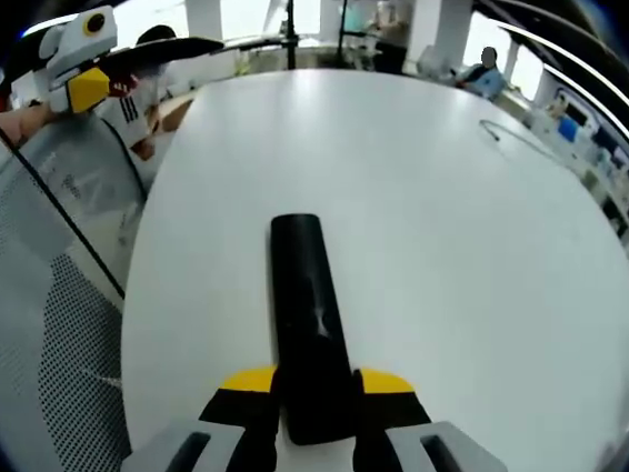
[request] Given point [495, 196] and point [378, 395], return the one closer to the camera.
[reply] Point [378, 395].
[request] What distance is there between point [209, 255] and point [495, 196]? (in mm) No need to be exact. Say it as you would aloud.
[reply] Three hundred twenty-six millimetres.
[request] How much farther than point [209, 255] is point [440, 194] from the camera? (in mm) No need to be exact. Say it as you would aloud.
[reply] Fifty-six millimetres.
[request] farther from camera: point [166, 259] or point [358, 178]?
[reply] Point [358, 178].
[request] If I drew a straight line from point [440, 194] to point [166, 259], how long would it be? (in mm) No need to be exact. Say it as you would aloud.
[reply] Two hundred sixty-seven millimetres.
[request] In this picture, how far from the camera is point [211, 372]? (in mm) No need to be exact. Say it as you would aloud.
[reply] One hundred thirteen millimetres.
